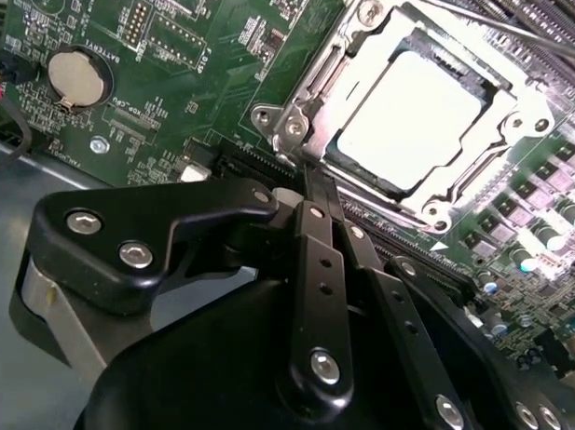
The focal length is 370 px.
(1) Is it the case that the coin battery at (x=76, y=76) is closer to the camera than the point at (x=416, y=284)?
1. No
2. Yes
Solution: 1. No
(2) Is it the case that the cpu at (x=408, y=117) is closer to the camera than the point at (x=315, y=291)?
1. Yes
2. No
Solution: 2. No
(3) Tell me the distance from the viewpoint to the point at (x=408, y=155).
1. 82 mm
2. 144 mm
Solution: 2. 144 mm
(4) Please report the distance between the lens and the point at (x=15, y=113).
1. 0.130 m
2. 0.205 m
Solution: 1. 0.130 m
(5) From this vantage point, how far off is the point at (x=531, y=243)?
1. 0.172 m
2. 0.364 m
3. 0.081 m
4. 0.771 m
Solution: 1. 0.172 m
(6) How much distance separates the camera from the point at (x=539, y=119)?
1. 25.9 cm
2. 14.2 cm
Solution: 2. 14.2 cm
